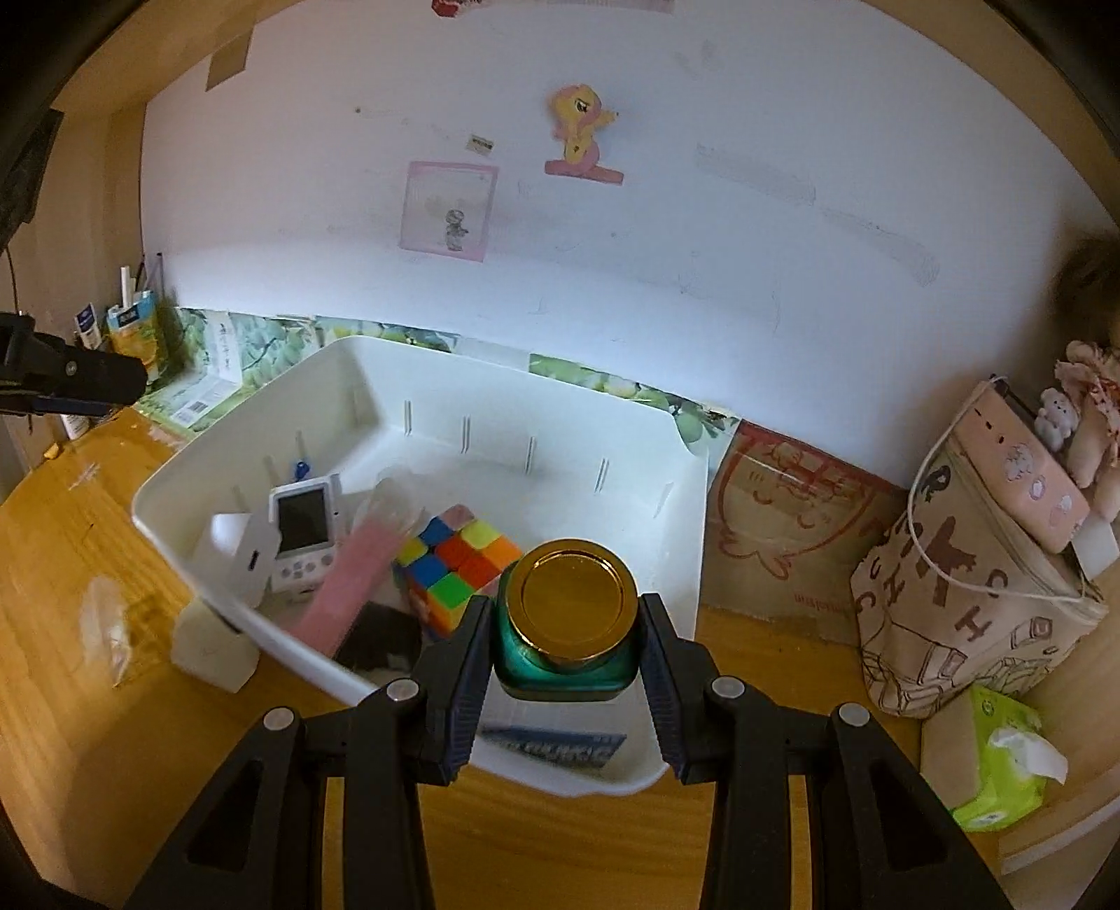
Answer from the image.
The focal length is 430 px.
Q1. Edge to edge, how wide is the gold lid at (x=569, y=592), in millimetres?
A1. 30 mm

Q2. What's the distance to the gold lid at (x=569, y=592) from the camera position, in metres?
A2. 0.098 m

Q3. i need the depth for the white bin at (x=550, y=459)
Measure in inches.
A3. 13.7 in

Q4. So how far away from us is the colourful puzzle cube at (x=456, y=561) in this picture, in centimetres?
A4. 21.9 cm

